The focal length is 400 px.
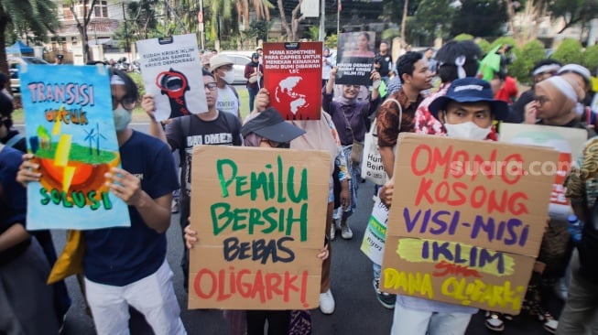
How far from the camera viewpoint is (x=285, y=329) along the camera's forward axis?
219 centimetres

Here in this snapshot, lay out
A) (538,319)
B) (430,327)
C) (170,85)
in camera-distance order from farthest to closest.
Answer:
(538,319), (170,85), (430,327)

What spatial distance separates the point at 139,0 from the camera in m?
31.6

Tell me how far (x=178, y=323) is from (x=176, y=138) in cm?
130

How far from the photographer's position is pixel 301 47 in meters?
2.59

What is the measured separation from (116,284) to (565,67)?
4.03 meters

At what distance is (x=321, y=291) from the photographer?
267cm

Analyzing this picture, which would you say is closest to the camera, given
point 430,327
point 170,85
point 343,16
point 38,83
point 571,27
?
point 38,83

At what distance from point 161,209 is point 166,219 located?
2.5 inches

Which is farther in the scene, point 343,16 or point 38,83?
point 343,16

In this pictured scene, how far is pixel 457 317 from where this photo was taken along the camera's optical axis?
1937 millimetres

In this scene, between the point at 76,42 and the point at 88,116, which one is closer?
the point at 88,116

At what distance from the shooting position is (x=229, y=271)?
179 cm

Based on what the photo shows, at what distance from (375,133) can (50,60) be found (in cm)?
2747

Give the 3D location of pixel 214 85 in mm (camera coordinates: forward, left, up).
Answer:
(3055, 646, 628)

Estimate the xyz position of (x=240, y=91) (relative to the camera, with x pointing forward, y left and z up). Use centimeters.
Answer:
(1577, 232, 299)

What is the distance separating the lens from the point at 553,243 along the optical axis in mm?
2684

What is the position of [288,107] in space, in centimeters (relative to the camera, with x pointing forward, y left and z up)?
(263, 7, 40)

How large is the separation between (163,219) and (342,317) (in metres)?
1.73

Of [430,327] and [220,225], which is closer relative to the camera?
[220,225]

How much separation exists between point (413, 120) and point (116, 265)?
203 centimetres

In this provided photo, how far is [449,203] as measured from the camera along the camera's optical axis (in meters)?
1.71

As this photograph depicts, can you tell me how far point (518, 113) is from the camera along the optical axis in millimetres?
3857
